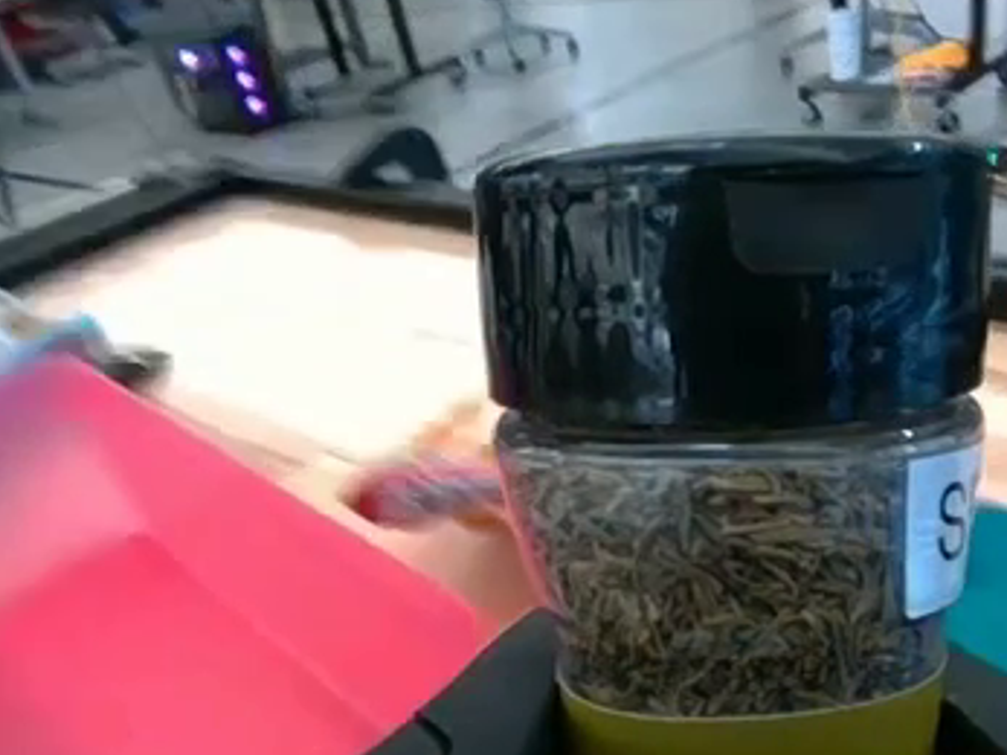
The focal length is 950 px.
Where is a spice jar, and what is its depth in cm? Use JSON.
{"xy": [732, 538], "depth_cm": 6.8}
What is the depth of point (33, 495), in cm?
32.7
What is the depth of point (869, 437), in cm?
6.7
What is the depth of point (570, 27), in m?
5.386
